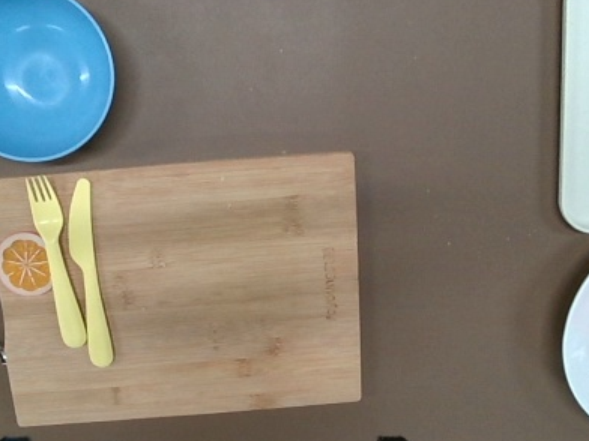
Measured from the camera, the farther of the spot at 457,390 and the spot at 235,92 is the spot at 457,390.
Between the spot at 564,324 and the spot at 266,167, the nearer to the camera turns out to be the spot at 266,167.
A straight line from the spot at 437,177 to the spot at 206,219 would be 21 centimetres long.
The spot at 437,177 sits 54 centimetres from the camera.
The spot at 553,233 is at a depth of 56 centimetres.
